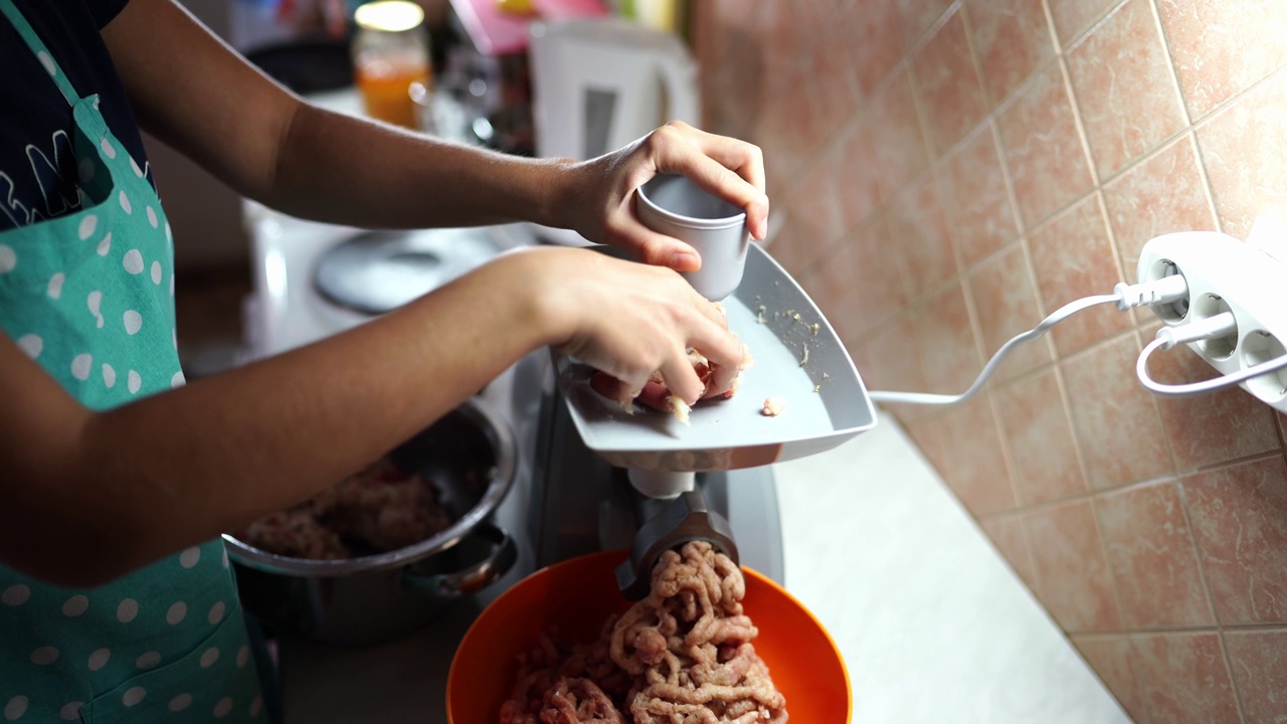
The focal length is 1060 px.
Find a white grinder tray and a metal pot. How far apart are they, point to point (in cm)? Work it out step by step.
White grinder tray: at (740, 416), depth ≈ 61.7 cm
Metal pot: at (404, 569), depth ≈ 67.6 cm
Gap in the image plane ≈ 23.1 cm
Depth gap = 67.6 - 61.7 = 5.9 cm
Distance = √(gap in the image plane² + depth gap²) = √(23.1² + 5.9²) = 23.8 cm
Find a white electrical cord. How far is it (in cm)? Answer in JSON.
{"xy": [1062, 313], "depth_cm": 65.7}
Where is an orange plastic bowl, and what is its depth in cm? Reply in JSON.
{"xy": [597, 600], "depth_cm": 67.1}
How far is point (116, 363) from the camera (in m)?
0.564
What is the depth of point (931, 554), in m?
0.866
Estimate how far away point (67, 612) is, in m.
0.560
